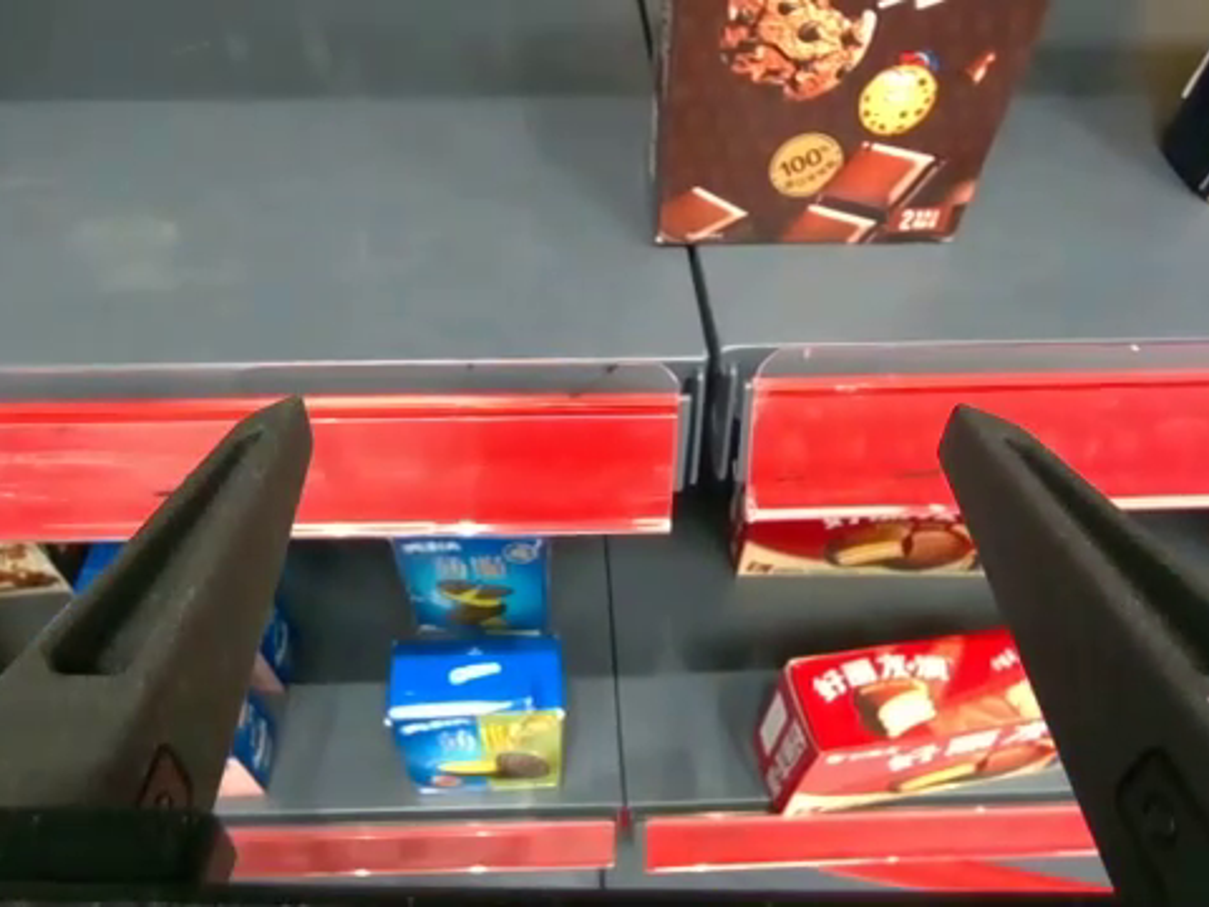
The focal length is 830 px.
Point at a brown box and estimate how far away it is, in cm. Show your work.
Location: (832, 109)
Edges: (658, 122), (998, 122)
Apparent size = 998 - 658 = 340 px
Actual size: about 9.0 cm
Distance = focal length * actual size / apparent size = 830 * 9.0 / 340 = 22.0 cm
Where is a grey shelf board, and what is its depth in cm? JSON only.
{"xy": [192, 187], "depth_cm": 26.6}
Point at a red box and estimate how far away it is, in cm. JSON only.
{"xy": [897, 719], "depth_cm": 47.8}
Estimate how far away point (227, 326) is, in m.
0.225
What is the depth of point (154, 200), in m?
0.262
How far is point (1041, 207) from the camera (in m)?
0.257
